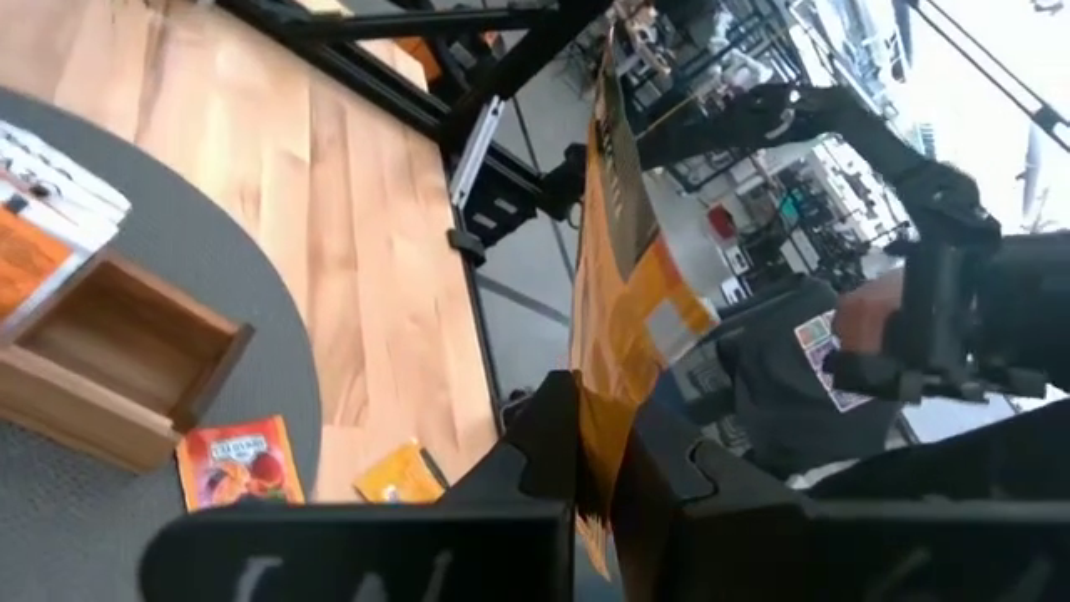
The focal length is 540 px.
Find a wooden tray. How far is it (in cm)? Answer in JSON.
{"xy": [117, 365], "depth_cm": 30.0}
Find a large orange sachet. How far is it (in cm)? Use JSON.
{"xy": [236, 459], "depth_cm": 32.6}
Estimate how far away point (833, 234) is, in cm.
429.8
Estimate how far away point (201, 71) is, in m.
0.48
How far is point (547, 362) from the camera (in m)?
2.35
